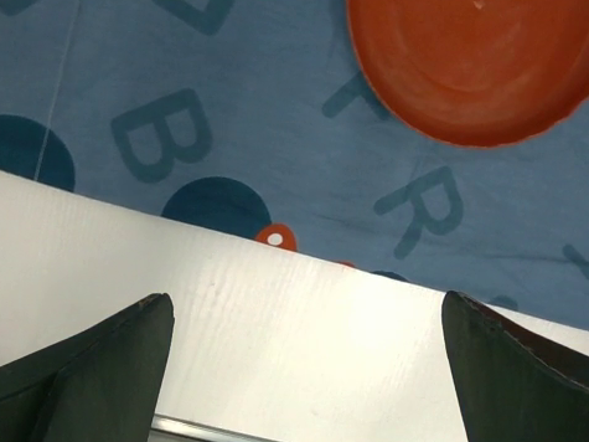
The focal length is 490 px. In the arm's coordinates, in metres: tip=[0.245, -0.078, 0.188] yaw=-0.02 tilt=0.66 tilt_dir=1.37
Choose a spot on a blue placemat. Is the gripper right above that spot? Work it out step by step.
Blue placemat: pixel (179, 81)
Going straight down, the gripper lands at: (272, 212)
Gap right in the image: about -0.055 m
Gap up in the image: about 0.081 m
Image right, in the arm's axes = (cos(yaw), sin(yaw)) = (cos(-0.02), sin(-0.02)) = (1.000, -0.020)
Image up, in the arm's axes = (-sin(yaw), cos(yaw)) = (0.020, 1.000)
Move = gap right * image right + gap up * image up = -0.055 * (1.000, -0.020) + 0.081 * (0.020, 1.000) = (-0.053, 0.082) m
Target = tip + move = (0.245, -0.078) + (-0.053, 0.082) = (0.192, 0.004) m
Length of the move = sqrt((-0.053)^2 + 0.082^2) = 0.098 m
Lined up (within 0.02 m)? 0.098 >= 0.02, so no
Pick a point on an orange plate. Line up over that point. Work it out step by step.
Orange plate: pixel (482, 40)
Going straight down, the gripper lands at: (272, 212)
Gap right in the image: about 0.132 m
Gap up in the image: about 0.106 m
Image right, in the arm's axes = (cos(yaw), sin(yaw)) = (cos(-0.02), sin(-0.02)) = (1.000, -0.020)
Image up, in the arm's axes = (-sin(yaw), cos(yaw)) = (0.020, 1.000)
Move = gap right * image right + gap up * image up = 0.132 * (1.000, -0.020) + 0.106 * (0.020, 1.000) = (0.134, 0.103) m
Target = tip + move = (0.245, -0.078) + (0.134, 0.103) = (0.379, 0.025) m
Length of the move = sqrt(0.134^2 + 0.103^2) = 0.169 m
Already lined up (within 0.02 m)? 0.169 >= 0.02, so no
